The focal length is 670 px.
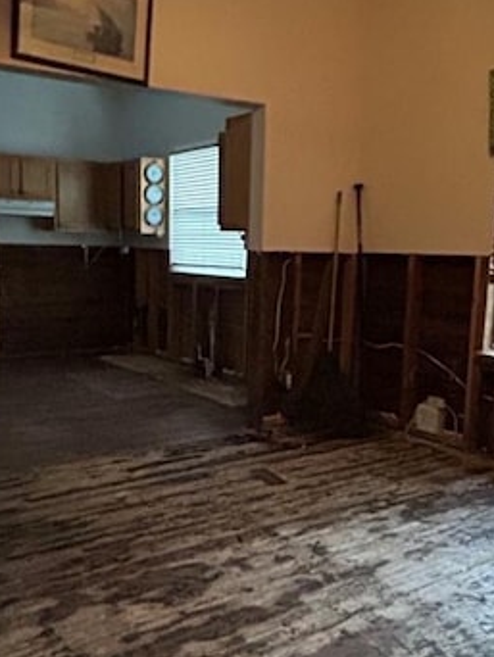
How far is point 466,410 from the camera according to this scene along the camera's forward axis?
430 centimetres

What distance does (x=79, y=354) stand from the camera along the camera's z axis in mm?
8090

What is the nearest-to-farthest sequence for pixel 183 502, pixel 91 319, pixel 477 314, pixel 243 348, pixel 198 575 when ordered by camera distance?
1. pixel 198 575
2. pixel 183 502
3. pixel 477 314
4. pixel 243 348
5. pixel 91 319

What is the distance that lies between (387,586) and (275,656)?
2.14 ft

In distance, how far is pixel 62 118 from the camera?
26.6 ft

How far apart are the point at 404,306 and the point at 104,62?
2.50 metres

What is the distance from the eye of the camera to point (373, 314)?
16.1ft

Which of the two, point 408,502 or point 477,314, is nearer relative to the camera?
point 408,502

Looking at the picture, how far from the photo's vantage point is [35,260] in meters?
7.94

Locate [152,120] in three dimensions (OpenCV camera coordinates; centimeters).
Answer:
(-114, -248, 799)

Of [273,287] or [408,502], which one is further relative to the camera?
[273,287]

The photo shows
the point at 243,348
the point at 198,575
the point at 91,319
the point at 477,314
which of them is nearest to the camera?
the point at 198,575

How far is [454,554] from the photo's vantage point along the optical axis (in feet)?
9.46

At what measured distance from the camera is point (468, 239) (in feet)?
14.0

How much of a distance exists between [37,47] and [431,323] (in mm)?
2962

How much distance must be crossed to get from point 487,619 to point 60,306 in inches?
263

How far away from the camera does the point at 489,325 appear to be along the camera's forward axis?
4230mm

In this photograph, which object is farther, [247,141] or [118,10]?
[247,141]

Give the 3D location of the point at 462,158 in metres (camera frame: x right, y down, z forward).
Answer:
(1.36, -1.07, 4.31)

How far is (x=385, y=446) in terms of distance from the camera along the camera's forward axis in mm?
4459

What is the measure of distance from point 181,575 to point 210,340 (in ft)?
14.4

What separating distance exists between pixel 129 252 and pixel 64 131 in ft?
5.44

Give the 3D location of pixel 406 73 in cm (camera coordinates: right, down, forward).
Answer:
(108, -173, 462)
